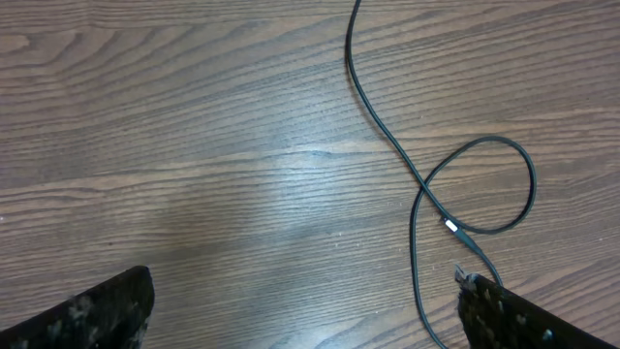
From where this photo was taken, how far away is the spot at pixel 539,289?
around 31.9 centimeters
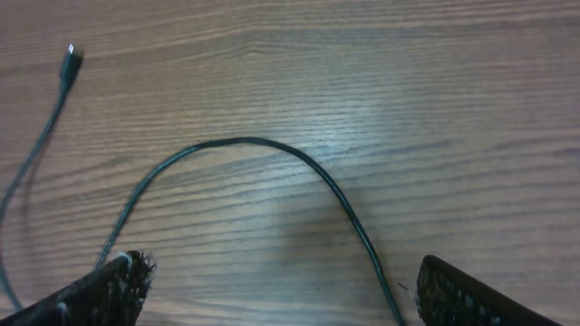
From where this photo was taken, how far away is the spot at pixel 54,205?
around 26.2 centimeters
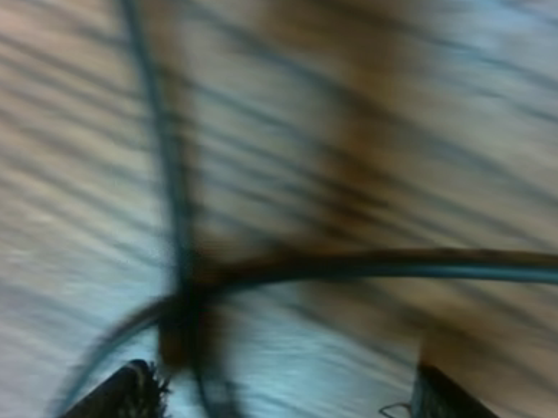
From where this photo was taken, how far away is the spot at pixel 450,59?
around 7.4 centimeters
